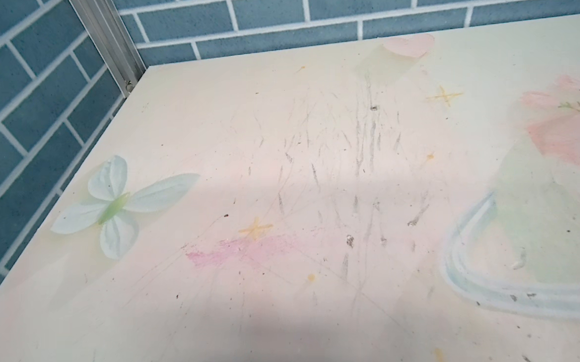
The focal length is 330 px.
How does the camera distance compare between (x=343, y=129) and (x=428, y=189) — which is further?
(x=343, y=129)

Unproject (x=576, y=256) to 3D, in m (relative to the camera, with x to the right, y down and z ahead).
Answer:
(0.159, 0.039, 0.178)

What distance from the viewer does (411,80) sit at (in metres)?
0.317

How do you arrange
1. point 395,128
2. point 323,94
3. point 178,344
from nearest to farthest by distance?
point 178,344 → point 395,128 → point 323,94

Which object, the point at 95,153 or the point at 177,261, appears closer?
the point at 177,261

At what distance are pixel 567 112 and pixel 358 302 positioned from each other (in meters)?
0.220

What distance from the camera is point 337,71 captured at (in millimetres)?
351

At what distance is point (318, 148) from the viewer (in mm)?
278

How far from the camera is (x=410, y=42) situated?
1.190ft

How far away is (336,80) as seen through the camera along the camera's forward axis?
340mm

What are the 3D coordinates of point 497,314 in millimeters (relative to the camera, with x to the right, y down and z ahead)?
(108, 65, 166)

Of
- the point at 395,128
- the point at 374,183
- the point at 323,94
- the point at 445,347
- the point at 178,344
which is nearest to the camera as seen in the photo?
the point at 445,347

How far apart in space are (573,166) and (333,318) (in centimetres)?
18.8

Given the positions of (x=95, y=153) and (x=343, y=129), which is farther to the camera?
(x=95, y=153)

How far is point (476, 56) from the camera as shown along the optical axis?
323 mm

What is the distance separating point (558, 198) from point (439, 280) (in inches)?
3.83

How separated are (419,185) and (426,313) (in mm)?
89

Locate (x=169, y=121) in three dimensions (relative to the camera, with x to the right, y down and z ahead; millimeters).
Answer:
(-123, -56, 346)

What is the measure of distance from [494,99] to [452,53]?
0.257ft

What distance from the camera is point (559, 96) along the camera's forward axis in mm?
267

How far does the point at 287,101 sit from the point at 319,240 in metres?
0.162

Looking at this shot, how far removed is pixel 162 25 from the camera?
1.472ft

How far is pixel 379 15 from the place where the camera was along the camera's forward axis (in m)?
0.406
